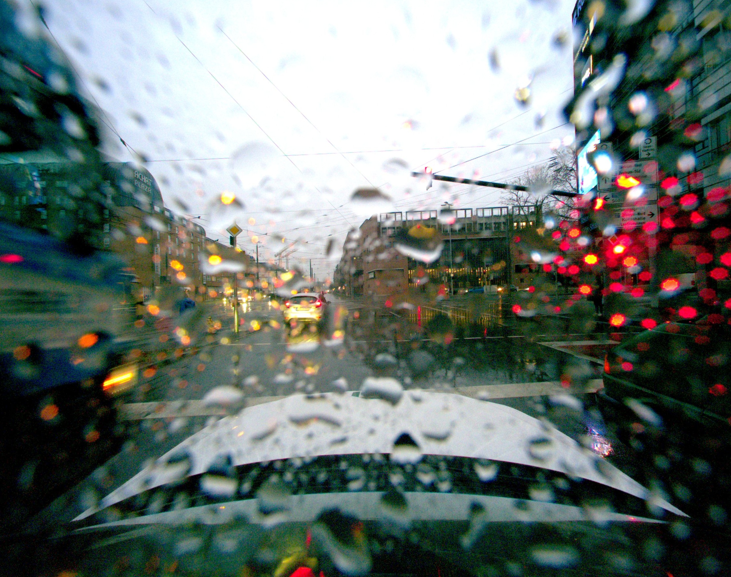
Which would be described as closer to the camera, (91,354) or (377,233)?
(91,354)

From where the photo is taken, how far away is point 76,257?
167 cm

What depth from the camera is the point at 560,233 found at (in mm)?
13038

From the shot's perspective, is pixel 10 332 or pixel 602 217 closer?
pixel 10 332

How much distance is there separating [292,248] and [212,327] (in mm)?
4327

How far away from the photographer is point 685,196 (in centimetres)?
1105

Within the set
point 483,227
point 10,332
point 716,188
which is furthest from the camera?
point 483,227

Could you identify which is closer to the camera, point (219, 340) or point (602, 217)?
point (219, 340)

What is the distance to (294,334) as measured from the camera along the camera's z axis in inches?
423

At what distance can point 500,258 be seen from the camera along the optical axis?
63095mm

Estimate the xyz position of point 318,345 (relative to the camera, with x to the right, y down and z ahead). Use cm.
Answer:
(-187, 224, 1090)

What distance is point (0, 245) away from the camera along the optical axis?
4.45 ft

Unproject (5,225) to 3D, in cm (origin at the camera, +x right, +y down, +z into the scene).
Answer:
(-175, -30, 136)

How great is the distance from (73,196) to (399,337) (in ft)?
24.9

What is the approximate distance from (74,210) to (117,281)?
0.50 meters

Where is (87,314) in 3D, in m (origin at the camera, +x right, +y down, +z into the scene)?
(-1.75, 0.16, 1.76)

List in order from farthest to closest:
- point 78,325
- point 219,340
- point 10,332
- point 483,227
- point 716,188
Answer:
point 483,227, point 716,188, point 219,340, point 78,325, point 10,332

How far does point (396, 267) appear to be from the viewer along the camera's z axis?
66.5 m

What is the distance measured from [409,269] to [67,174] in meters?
66.5

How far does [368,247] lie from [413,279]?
15.9m

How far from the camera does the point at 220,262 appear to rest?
10577mm

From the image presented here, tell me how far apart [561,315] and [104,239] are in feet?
55.9

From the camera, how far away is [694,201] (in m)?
10.5
